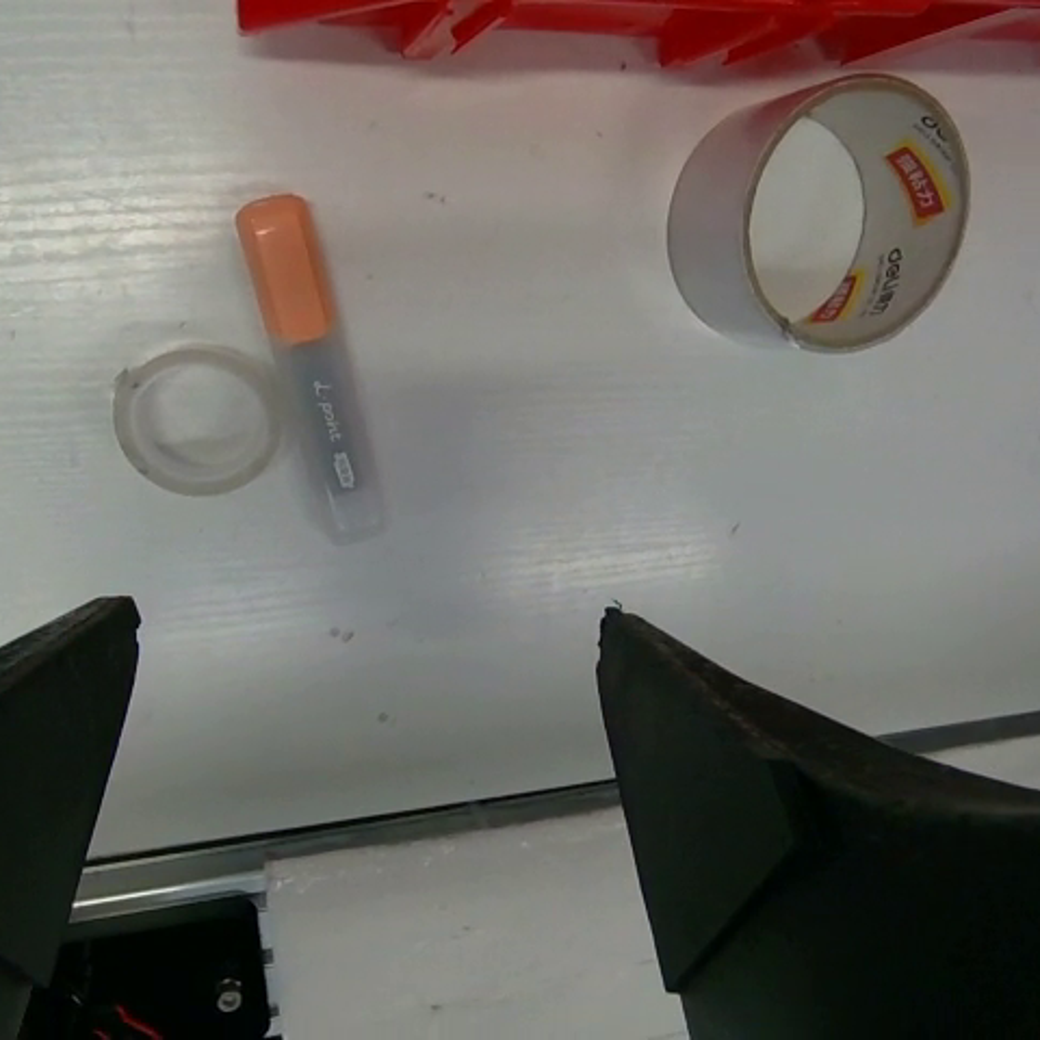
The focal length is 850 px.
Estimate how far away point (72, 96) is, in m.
0.26
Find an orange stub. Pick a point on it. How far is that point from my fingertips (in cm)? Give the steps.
Where the fingertips would meet: pixel (361, 623), depth: about 14.9 cm
Orange stub: pixel (278, 237), depth: about 26.5 cm
Ahead = object depth - fingertip depth = 26.5 - 14.9 = 11.6 cm
Right of the fingertips: about -3.1 cm
Down from the fingertips: about -10.7 cm
Straight-line distance = sqrt(ahead^2 + right^2 + down^2) = sqrt(11.6^2 + (-3.1)^2 + (-10.7)^2) = 16.1 cm
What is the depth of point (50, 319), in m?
0.27
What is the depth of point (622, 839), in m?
0.37
